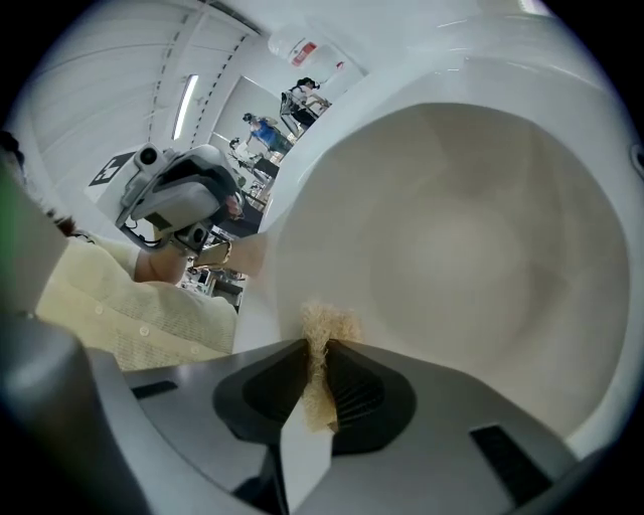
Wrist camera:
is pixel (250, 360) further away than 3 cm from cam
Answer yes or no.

Yes.

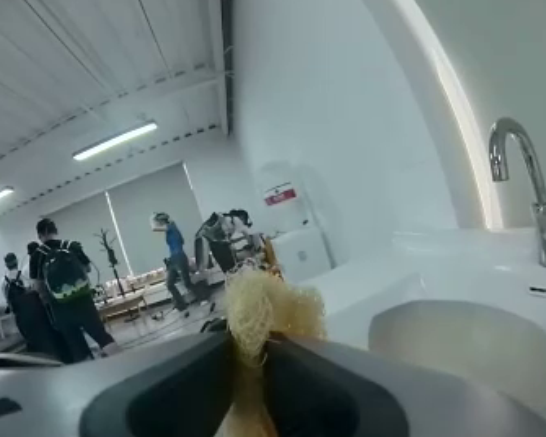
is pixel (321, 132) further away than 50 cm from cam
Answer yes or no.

Yes.

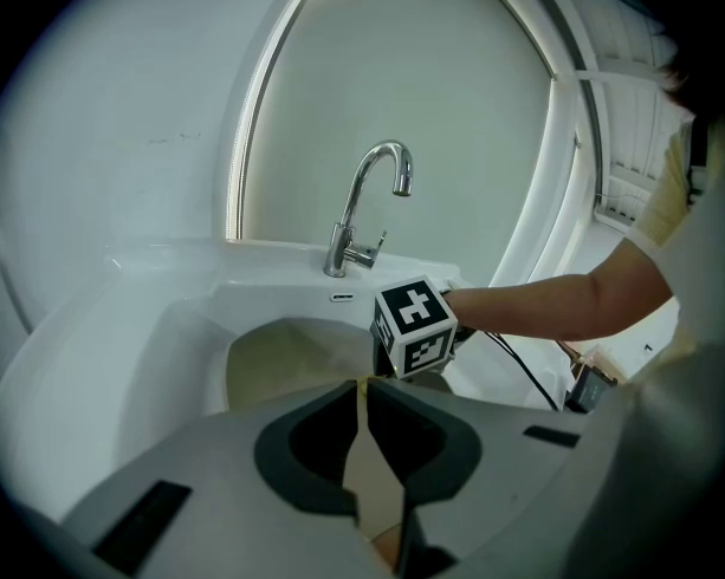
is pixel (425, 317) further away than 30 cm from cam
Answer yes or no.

No.

